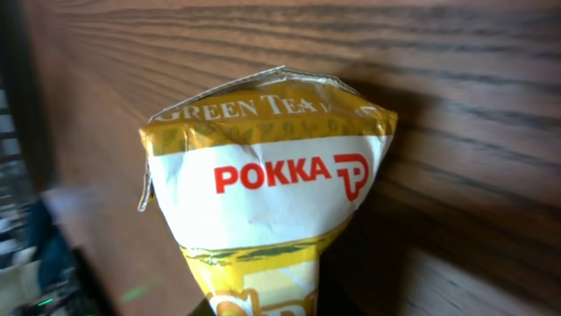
Query: Distance, the spot at pixel 394,187 to the spot at pixel 404,288 (millimeters)?
Result: 36 mm
Query: what is distance of the spot at pixel 345,267 to the camera
(in millimeters)
Result: 113 mm
Query: Which is nearest the camera out of the spot at pixel 531,53 and the spot at pixel 155,92?
Result: the spot at pixel 531,53
Query: How much distance separates the camera from the spot at pixel 394,187 (millimeters)?
Result: 92 mm
Query: Relative to the camera, is the spot at pixel 539,190 farther off than the spot at pixel 404,288? (Y/N)
Result: N
Query: please estimate depth for the spot at pixel 358,39
(in millimeters)
Result: 89 mm
